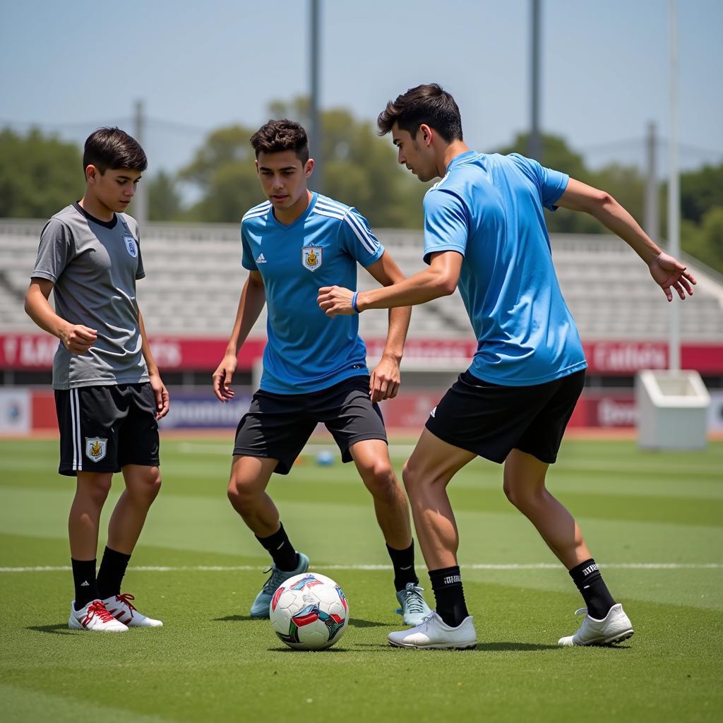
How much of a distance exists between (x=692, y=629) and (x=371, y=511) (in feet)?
41.4

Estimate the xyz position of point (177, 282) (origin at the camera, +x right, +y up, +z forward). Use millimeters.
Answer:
(-5806, 2507, 76062)

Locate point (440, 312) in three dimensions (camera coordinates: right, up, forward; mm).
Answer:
(2544, 1572, 77187)

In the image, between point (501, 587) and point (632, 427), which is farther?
point (632, 427)

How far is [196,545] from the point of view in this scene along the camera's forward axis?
17.5 metres

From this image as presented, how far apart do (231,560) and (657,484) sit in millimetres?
14298

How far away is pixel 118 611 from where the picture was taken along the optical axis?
35.4ft

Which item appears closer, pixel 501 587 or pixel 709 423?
pixel 501 587

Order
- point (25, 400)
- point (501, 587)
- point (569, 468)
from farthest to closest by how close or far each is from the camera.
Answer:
point (25, 400)
point (569, 468)
point (501, 587)

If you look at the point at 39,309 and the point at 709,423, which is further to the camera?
the point at 709,423

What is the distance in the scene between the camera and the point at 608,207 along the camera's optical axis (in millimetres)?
9578

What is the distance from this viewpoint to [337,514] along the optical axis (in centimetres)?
2225

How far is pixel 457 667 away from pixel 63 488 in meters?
20.4

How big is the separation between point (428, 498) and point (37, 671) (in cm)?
176

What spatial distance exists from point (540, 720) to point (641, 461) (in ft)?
107

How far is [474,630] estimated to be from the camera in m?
9.26

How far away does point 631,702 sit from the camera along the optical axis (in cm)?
734

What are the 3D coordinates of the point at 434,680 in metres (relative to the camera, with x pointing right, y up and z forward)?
(0.24, -1.06, 8.02)

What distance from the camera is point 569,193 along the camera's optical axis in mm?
9641

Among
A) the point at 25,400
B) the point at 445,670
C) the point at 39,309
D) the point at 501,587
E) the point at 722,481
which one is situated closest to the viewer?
the point at 445,670

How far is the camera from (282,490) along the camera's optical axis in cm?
2787

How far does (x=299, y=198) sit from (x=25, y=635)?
2437mm

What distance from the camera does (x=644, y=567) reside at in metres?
14.8
